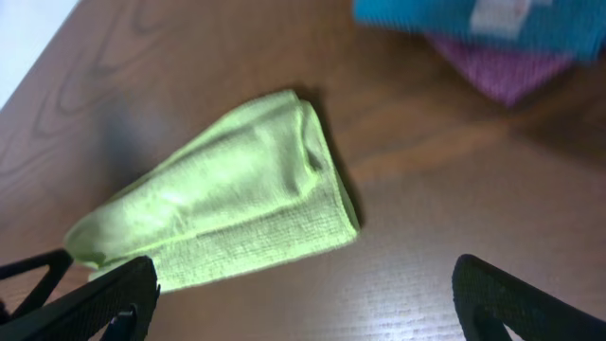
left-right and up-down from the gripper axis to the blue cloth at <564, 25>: 10.4 cm right and 7.3 cm up
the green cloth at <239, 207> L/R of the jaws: left
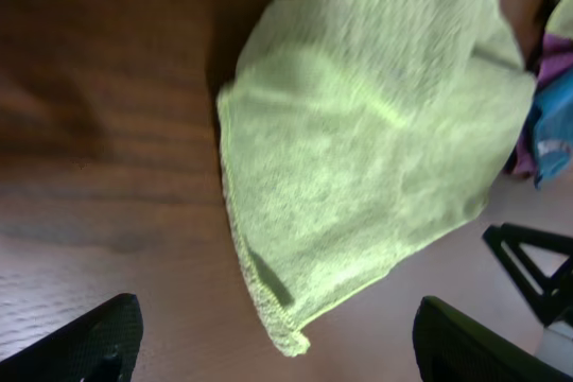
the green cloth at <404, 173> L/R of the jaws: right
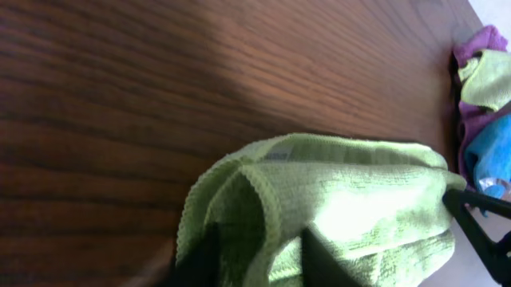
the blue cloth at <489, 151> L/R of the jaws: right
